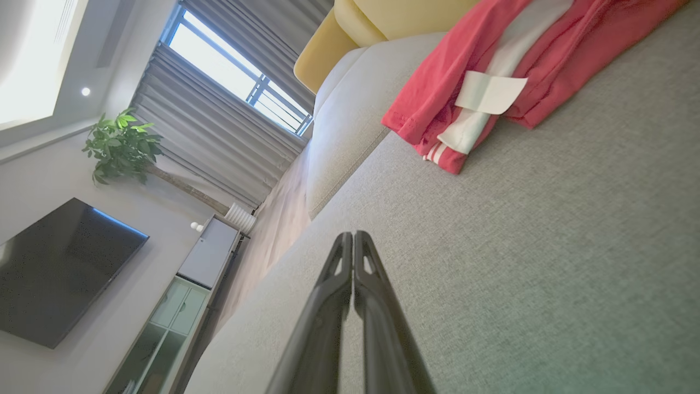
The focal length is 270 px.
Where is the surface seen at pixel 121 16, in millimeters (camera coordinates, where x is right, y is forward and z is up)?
(-2353, 2607, 2077)

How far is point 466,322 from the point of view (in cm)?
15.0

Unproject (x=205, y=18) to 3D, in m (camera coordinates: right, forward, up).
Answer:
(-1.630, 2.937, 2.243)

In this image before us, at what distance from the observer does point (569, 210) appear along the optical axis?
0.452ft

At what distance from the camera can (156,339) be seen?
1.872m

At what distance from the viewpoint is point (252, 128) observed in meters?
3.596

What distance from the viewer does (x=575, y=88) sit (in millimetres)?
168

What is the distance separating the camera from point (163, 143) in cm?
359.4

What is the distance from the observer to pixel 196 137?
11.786 ft

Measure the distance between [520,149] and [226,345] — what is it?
499 millimetres

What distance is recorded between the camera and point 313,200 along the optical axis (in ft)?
2.201

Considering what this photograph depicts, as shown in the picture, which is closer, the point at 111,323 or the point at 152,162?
the point at 111,323

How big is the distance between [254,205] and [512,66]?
13.992 feet

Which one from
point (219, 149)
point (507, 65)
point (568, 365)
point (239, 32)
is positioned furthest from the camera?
point (219, 149)

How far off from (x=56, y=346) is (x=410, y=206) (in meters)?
2.535

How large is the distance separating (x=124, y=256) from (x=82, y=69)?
6.640 ft

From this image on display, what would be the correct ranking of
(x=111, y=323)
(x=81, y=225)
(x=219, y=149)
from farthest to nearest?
(x=219, y=149), (x=81, y=225), (x=111, y=323)

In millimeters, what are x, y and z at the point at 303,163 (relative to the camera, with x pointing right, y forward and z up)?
(-544, 3093, 629)

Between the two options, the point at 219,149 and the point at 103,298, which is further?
the point at 219,149

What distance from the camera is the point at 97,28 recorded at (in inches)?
96.19

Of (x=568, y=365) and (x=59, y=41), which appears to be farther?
(x=59, y=41)

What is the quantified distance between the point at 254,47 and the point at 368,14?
7.982ft

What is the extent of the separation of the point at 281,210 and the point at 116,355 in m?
1.675
